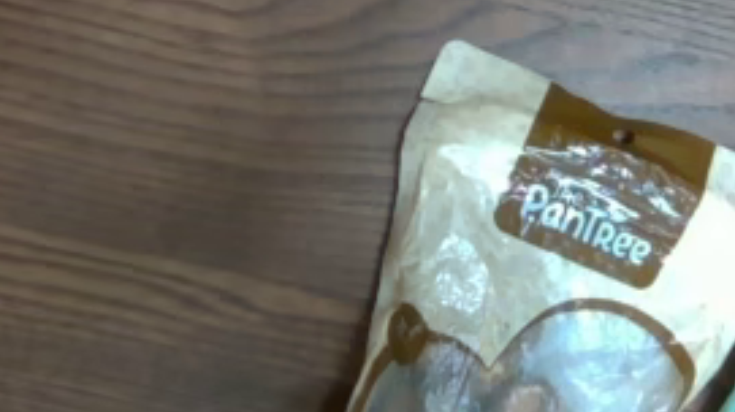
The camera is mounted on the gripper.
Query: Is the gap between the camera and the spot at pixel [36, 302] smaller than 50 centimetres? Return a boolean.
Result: True
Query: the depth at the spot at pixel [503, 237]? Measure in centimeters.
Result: 32.7
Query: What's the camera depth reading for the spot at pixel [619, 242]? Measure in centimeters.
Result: 32.9
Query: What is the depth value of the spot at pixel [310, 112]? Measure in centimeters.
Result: 35.0
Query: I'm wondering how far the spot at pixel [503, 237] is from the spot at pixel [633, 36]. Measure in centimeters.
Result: 9.6
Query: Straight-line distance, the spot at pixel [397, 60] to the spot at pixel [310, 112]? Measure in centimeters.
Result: 3.9
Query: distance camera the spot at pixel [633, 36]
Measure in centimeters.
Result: 34.2
